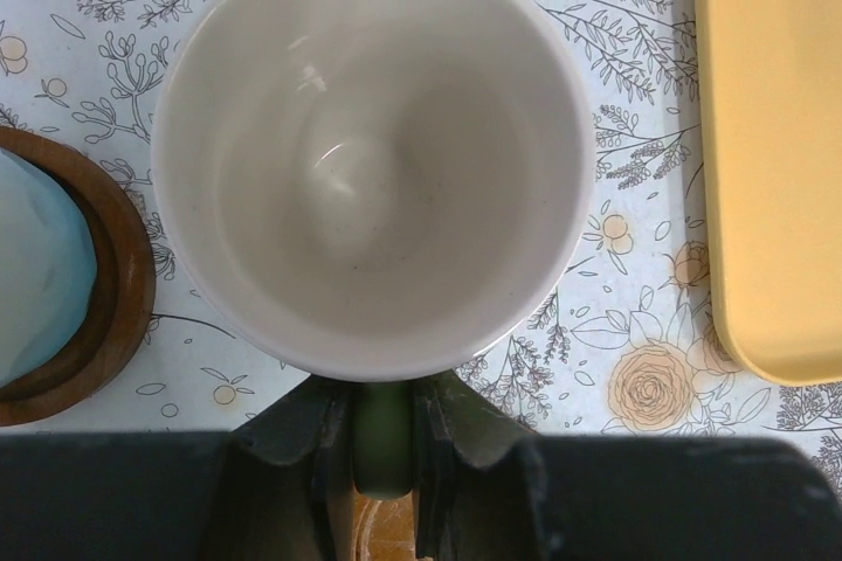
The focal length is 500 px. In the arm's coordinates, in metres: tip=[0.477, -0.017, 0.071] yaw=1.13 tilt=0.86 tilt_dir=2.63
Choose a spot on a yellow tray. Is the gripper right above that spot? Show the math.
Yellow tray: at (793, 53)
Going straight down, the gripper lands at: (390, 349)
Offset right in the picture ≈ 0.173 m
Offset up in the picture ≈ 0.117 m
Picture right, in the arm's axes = (cos(yaw), sin(yaw)) = (cos(1.13), sin(1.13)) = (0.427, 0.904)
Picture up, in the arm's axes = (-sin(yaw), cos(yaw)) = (-0.904, 0.427)
Move = offset right × picture right + offset up × picture up = 0.173 × (0.427, 0.904) + 0.117 × (-0.904, 0.427) = (-0.032, 0.206) m
Goal = tip + move = (0.477, -0.017) + (-0.032, 0.206) = (0.445, 0.189) m
Length of the move = √((-0.032)² + 0.206²) = 0.208 m
Lined up (within 0.02 m)? 0.208 ≥ 0.02, so no
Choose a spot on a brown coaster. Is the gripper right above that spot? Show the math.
Brown coaster: at (90, 361)
Going straight down, the gripper lands at: (390, 349)
Offset right in the picture ≈ -0.109 m
Offset up in the picture ≈ -0.010 m
Picture right, in the arm's axes = (cos(yaw), sin(yaw)) = (cos(1.13), sin(1.13)) = (0.427, 0.904)
Picture up, in the arm's axes = (-sin(yaw), cos(yaw)) = (-0.904, 0.427)
Move = offset right × picture right + offset up × picture up = -0.109 × (0.427, 0.904) + (-0.010) × (-0.904, 0.427) = (-0.038, -0.103) m
Goal = tip + move = (0.477, -0.017) + (-0.038, -0.103) = (0.439, -0.120) m
Length of the move = √((-0.038)² + (-0.103)²) = 0.110 m
Lined up (within 0.02 m)? 0.110 ≥ 0.02, so no
